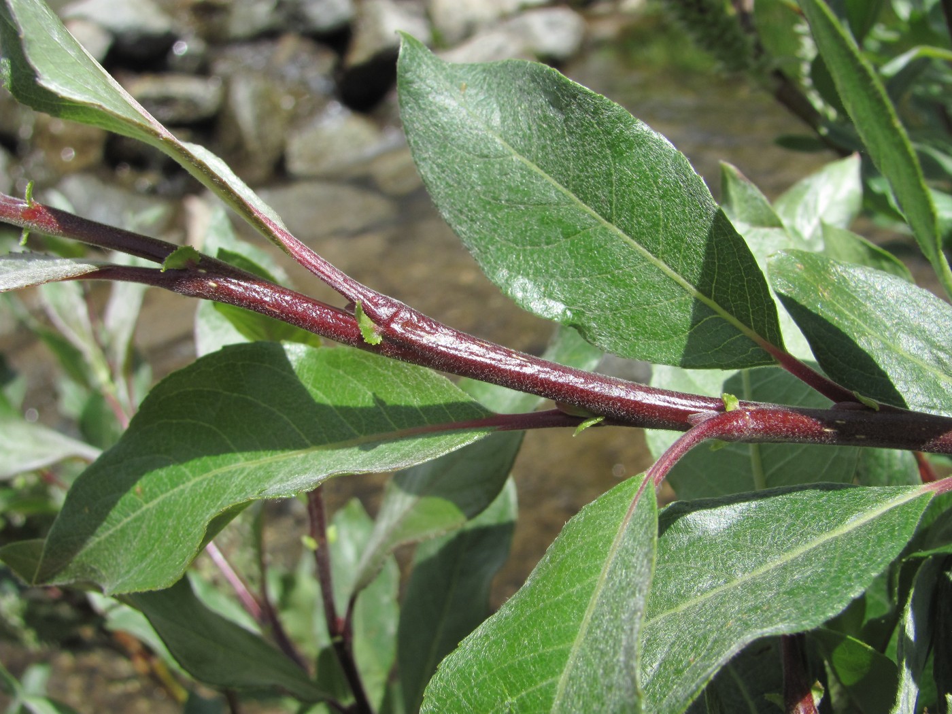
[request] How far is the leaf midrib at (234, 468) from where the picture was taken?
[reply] around 14.8 cm
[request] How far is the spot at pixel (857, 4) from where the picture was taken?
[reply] around 20.9 cm
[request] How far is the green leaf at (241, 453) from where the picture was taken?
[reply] around 14.9 cm
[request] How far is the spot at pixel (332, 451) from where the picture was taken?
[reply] around 14.8 cm
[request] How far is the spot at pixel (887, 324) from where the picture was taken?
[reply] around 14.2 cm
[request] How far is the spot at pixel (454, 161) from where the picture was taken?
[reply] around 14.7 cm
